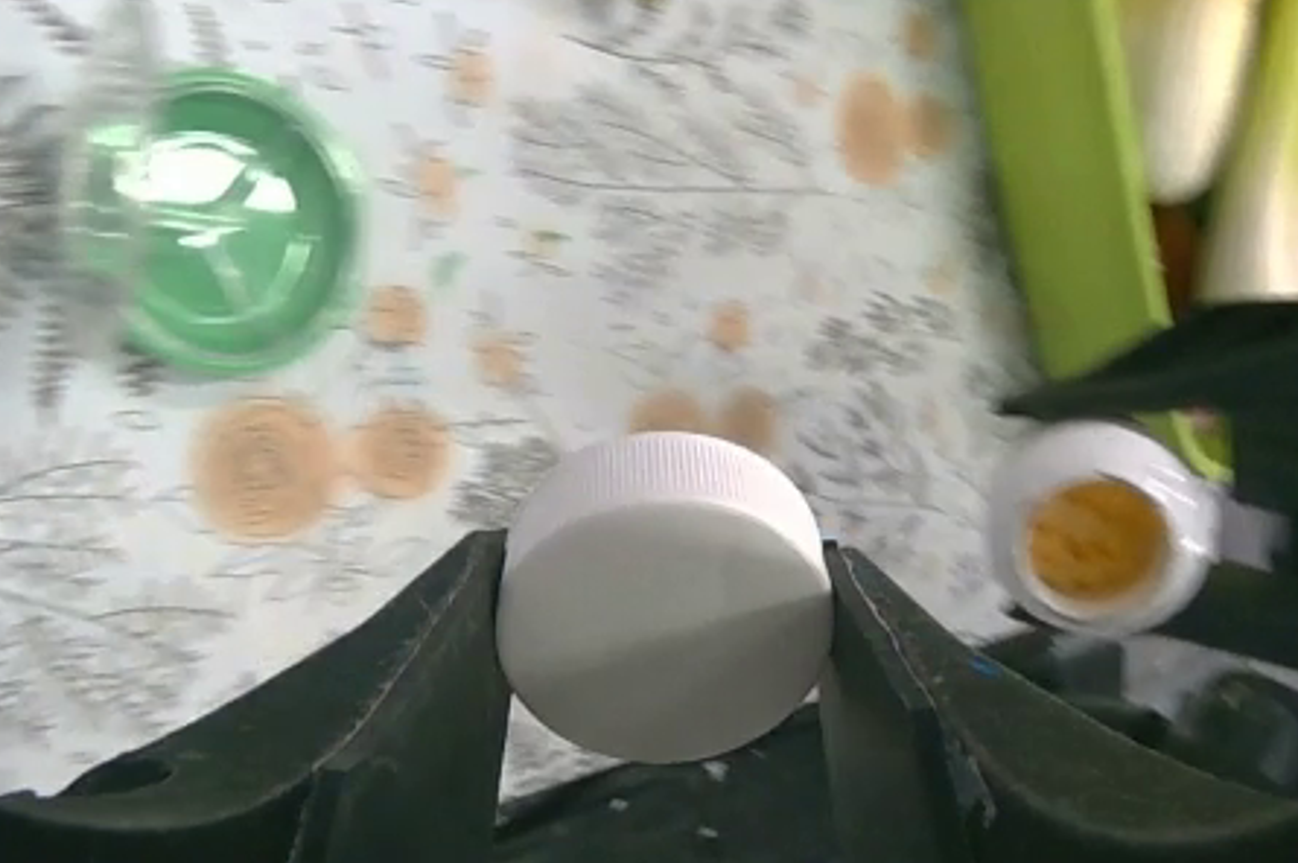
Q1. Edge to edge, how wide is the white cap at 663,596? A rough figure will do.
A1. 4 cm wide.

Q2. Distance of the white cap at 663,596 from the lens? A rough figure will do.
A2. Looks like 13 cm.

